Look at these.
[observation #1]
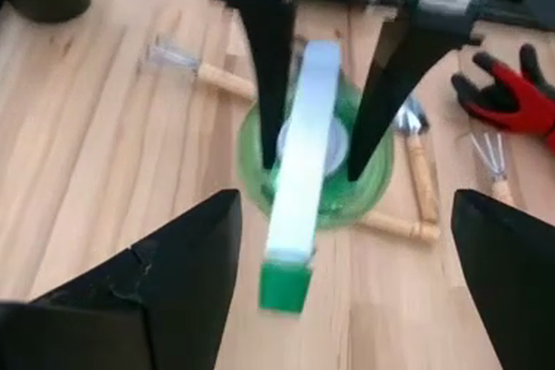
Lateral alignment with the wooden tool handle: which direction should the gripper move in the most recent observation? right
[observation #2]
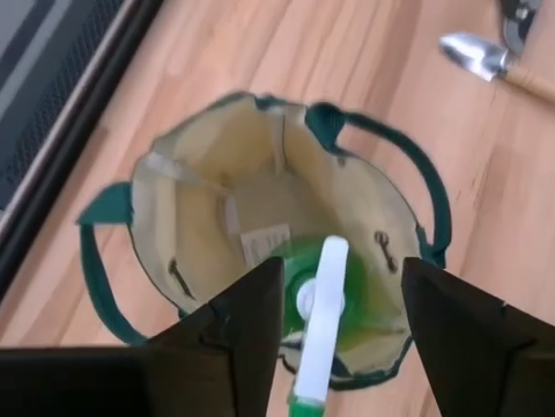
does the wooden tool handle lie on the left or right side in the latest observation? right
